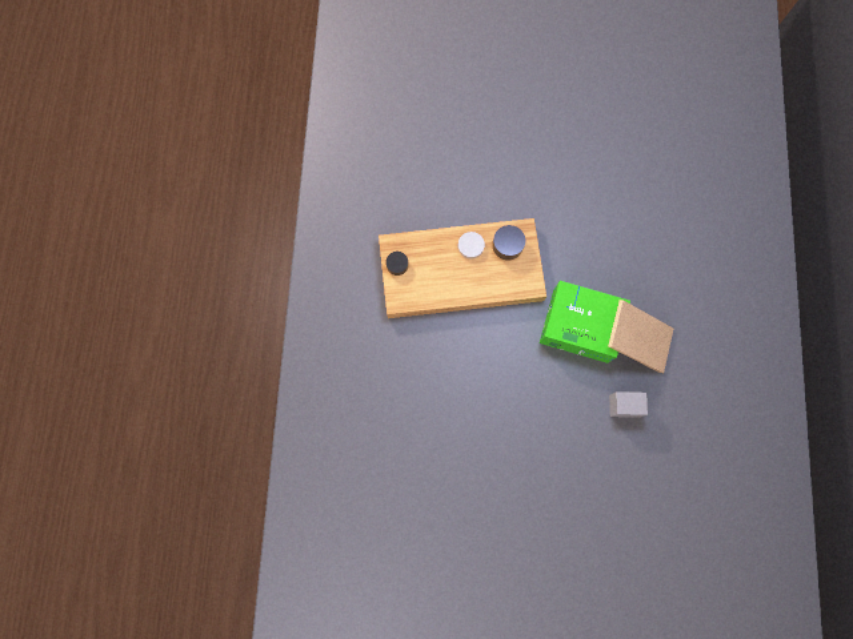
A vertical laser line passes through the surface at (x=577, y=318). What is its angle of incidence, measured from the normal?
roughly 0°
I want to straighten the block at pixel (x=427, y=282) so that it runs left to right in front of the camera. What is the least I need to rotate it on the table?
roughly 7°
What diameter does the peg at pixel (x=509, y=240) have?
roughly 4.0 cm
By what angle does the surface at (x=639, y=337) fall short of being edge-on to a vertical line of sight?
roughly 57°
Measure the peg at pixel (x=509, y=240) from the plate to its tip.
roughly 1.9 cm
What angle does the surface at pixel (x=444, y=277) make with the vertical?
roughly 90°
